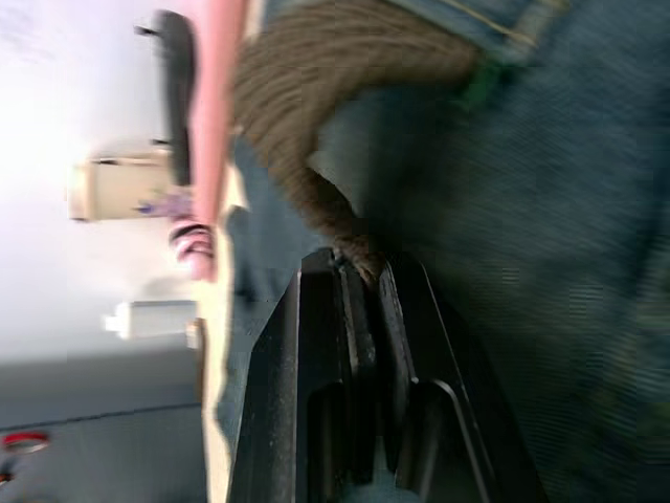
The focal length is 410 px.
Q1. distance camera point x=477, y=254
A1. It's about 7.9 centimeters away.

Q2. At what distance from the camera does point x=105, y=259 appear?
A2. Roughly 77.0 centimeters from the viewpoint.

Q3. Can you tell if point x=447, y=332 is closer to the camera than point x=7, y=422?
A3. Yes

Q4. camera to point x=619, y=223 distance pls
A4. Somewhere near 6.1 centimeters.

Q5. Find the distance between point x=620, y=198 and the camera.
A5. I'd estimate 6.1 centimeters.

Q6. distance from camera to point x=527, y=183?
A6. The depth is 7.1 centimeters.

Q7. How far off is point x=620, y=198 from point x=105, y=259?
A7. approx 85.5 centimeters

